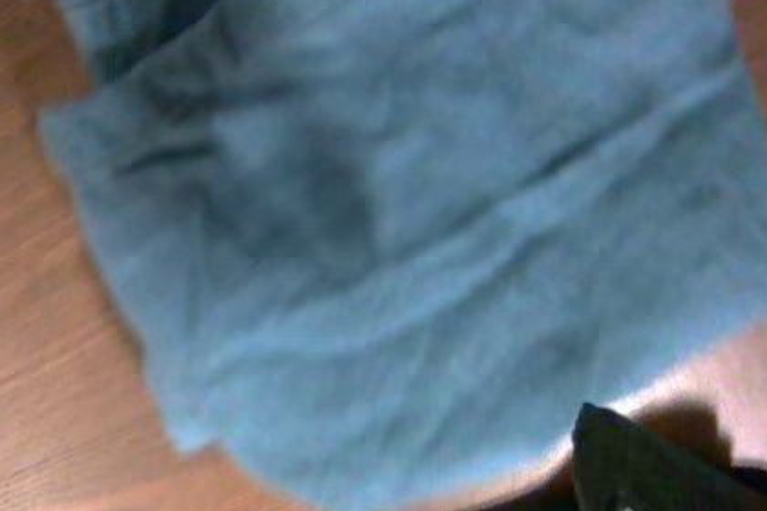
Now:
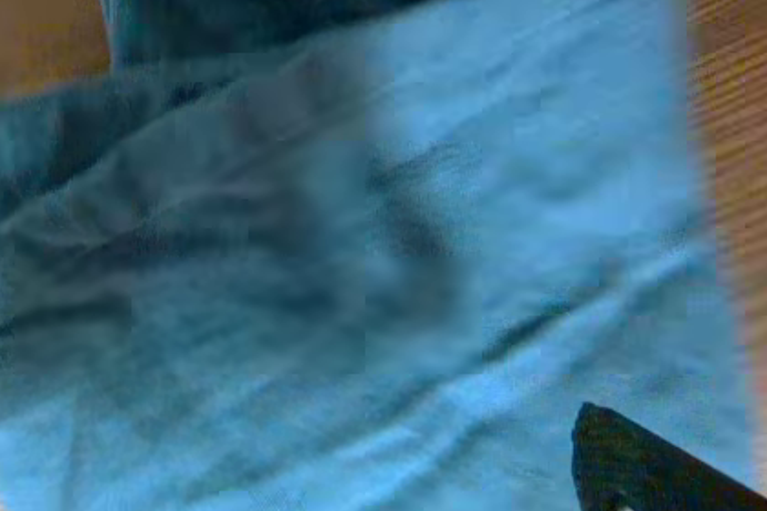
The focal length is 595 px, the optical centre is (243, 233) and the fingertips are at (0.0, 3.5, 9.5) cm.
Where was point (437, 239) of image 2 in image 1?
[485, 78]
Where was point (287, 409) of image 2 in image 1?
[367, 227]
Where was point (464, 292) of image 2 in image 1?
[511, 123]
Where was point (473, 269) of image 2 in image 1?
[518, 103]
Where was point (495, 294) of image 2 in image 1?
[539, 124]
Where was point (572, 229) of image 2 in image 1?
[604, 69]
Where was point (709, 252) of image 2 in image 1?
[738, 80]
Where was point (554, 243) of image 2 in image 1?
[587, 84]
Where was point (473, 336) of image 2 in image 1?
[523, 160]
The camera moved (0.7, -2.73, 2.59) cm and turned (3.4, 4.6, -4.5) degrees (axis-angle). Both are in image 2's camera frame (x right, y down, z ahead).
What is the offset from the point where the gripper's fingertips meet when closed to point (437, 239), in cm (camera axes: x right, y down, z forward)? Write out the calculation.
Same point in image 1: (485, 78)
Lens distortion: small
Without the rotation = (485, 78) rotated by (-3.4, -4.6, 4.5) degrees = (438, 136)
Shift in y = 136 - 239 = -103 px
Pixels from centre = 136 - 233 = -97 px
Depth = (focal length * move down - pixels from centre * move ahead) / shift = (595 * (-2.73) - (-97) * 2.59) / (-103) = (-1624.35 - (-251.23)) / (-103) = -1373.12 / (-103) = 13.3 cm
Right of the camera = (x - centre x) * depth / focal length = (437 - 243) * 13.3 / 595 = 4.3 cm
Down from the camera = (y - centre y) * depth / focal length = (239 - 233) * 13.3 / 595 = 0.1 cm
Offset = (right, down, depth) - fingertips = (4.3, 0.1, 13.3) - (0.0, 3.5, 9.5) = (4.3, -3.4, 3.8) cm
Is that point where the fingertips would close? no
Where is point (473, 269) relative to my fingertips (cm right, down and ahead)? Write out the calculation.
Same point in image 1: (518, 103)
Lens distortion: small
Without the rotation = (518, 103) rotated by (-3.4, -4.6, 4.5) degrees = (467, 162)
Shift in y = 162 - 269 = -107 px
Pixels from centre = 162 - 233 = -71 px
Depth = (focal length * move down - pixels from centre * move ahead) / shift = (595 * (-2.73) - (-71) * 2.59) / (-107) = (-1624.35 - (-183.89)) / (-107) = -1440.46 / (-107) = 13.5 cm
Right of the camera = (x - centre x) * depth / focal length = (473 - 243) * 13.5 / 595 = 5.2 cm
Down from the camera = (y - centre y) * depth / focal length = (269 - 233) * 13.5 / 595 = 0.8 cm
Offset = (right, down, depth) - fingertips = (5.2, 0.8, 13.5) - (0.0, 3.5, 9.5) = (5.2, -2.7, 4.0) cm
Is that point where the fingertips would close? no
